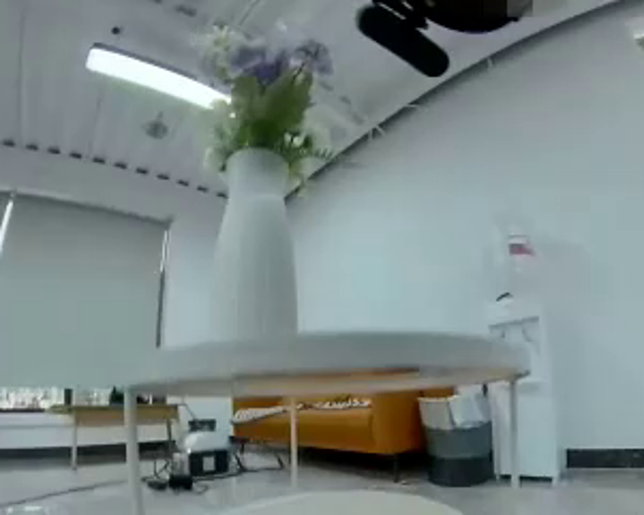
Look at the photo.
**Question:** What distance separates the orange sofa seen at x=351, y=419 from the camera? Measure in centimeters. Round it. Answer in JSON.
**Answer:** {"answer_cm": 136}

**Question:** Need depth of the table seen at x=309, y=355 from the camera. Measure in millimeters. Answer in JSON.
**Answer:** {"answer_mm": 201}

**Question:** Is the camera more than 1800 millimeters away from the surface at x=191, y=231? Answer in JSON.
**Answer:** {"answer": true}

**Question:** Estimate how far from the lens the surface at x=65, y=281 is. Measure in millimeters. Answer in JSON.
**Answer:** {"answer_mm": 2741}

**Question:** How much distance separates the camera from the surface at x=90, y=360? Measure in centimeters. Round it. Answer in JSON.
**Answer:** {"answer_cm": 262}

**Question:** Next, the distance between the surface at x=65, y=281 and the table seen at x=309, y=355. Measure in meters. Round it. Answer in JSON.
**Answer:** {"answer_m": 3.51}

